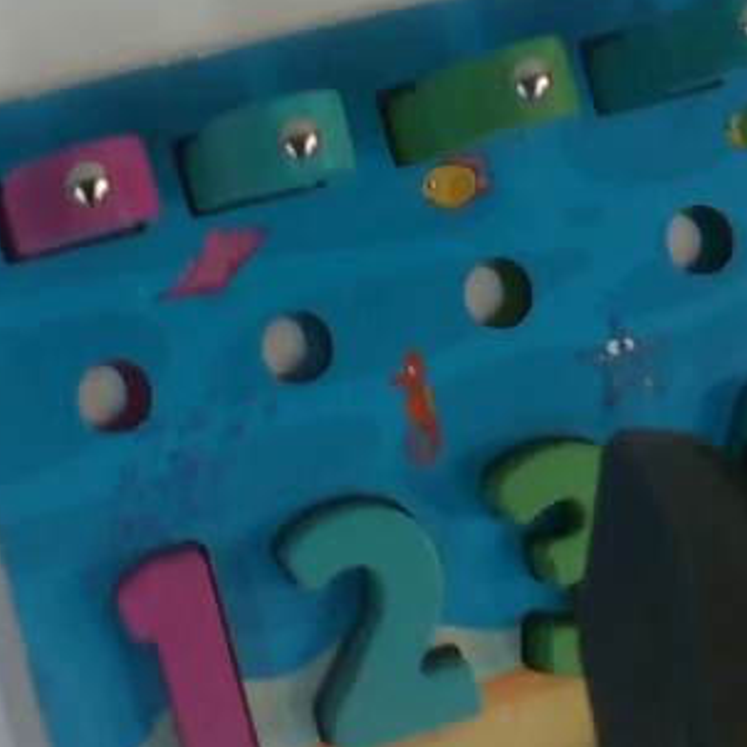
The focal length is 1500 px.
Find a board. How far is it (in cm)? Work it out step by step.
Position in the image: (310, 307)
Opposite edges: (423, 7), (579, 671)
Apparent size = sqrt((579 - 423)^2 + (671 - 7)^2) = 682 px
Physical size ≈ 12.0 cm
Distance from the camera = focal length * physical size / apparent size = 1500 * 12.0 / 682 = 26.4 cm
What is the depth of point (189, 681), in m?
0.251
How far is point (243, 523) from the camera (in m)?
0.262
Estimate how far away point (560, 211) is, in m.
0.274
